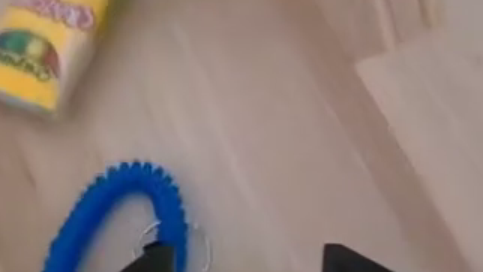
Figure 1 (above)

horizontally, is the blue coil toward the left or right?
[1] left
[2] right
1
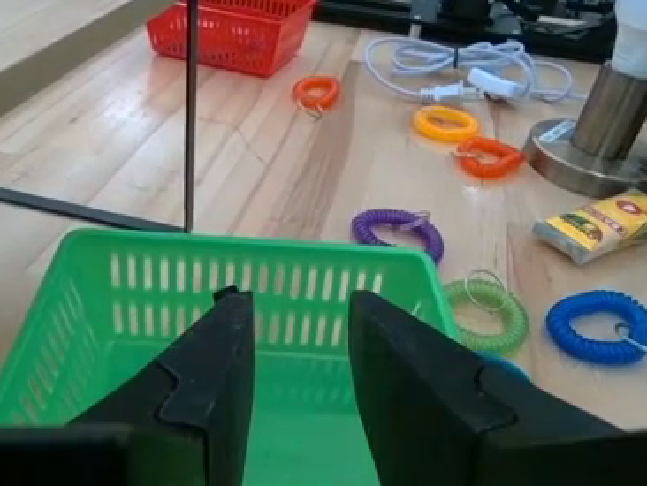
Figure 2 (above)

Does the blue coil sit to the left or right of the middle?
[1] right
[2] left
1
